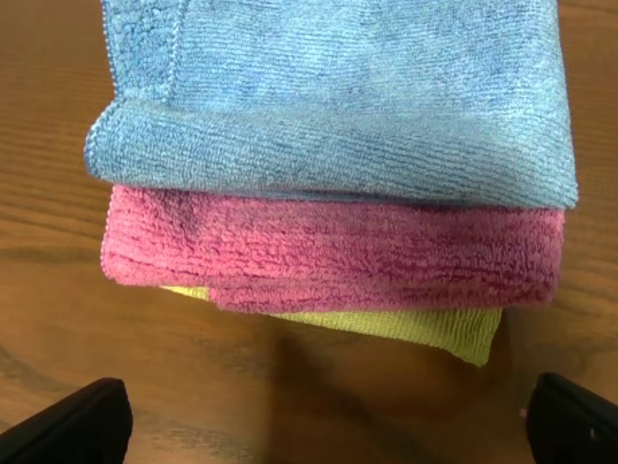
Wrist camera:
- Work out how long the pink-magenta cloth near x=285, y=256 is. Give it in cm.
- 15.2 cm
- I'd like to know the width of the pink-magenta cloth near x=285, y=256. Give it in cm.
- 4.0 cm
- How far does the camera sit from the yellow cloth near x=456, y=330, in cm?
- 16.2 cm
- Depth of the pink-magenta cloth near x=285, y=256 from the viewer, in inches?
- 5.7 in
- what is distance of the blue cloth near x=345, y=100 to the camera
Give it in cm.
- 14.1 cm
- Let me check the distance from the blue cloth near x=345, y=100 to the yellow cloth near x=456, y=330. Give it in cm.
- 9.2 cm
